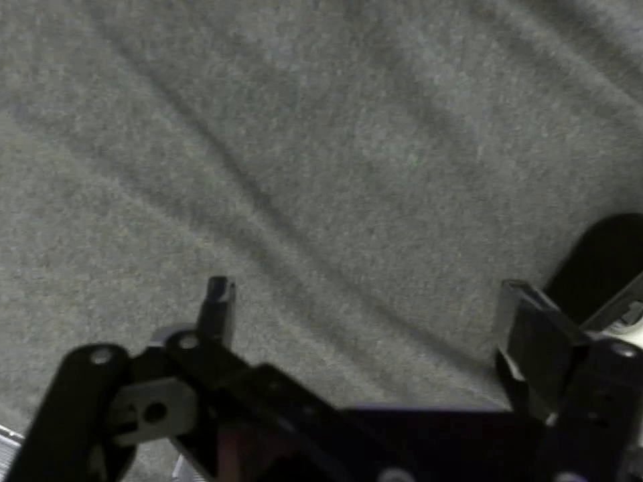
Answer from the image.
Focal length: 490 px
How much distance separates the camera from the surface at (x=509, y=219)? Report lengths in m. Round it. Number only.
0.33
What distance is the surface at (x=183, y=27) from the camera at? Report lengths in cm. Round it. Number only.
27
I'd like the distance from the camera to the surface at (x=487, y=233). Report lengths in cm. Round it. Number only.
33
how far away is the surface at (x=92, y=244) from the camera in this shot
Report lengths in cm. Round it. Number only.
32
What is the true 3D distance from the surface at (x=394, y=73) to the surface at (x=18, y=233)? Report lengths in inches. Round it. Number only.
10
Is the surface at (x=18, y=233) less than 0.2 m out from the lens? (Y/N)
N
